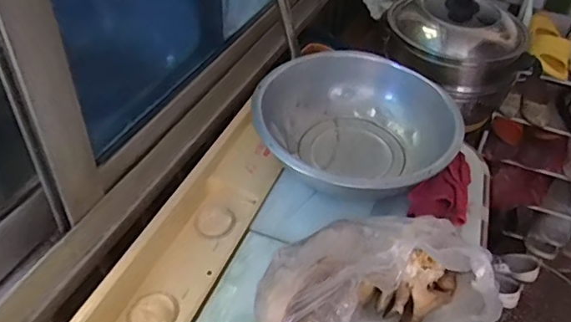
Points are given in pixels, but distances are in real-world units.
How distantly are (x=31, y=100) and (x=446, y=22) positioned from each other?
77.2 centimetres

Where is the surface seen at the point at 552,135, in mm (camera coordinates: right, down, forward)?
(867, -81, 1564)

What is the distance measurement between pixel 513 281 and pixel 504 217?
24.0 cm

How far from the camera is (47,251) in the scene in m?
0.64

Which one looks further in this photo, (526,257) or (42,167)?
(526,257)

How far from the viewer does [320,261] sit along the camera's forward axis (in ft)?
1.81

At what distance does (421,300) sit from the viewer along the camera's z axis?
0.62m

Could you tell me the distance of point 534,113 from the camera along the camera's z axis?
5.003ft

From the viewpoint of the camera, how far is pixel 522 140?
162.1cm

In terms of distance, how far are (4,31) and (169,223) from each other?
0.37 metres

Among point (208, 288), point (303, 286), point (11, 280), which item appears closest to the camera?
point (303, 286)

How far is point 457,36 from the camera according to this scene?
3.190 ft

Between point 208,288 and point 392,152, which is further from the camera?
point 392,152

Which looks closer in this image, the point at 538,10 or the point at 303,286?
the point at 303,286

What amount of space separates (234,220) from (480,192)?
404 millimetres

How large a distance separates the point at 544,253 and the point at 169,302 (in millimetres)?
1640

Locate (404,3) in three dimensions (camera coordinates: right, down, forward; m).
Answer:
(0.279, -0.368, 1.153)

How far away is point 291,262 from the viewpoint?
1.891ft

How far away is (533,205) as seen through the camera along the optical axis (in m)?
1.81

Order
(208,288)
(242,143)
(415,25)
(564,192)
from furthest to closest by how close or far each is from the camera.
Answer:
(564,192) → (415,25) → (242,143) → (208,288)

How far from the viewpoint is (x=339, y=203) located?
0.77 metres

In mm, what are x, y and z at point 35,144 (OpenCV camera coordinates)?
(-243, -18, 547)

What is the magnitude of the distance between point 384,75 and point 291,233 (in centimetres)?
31.9
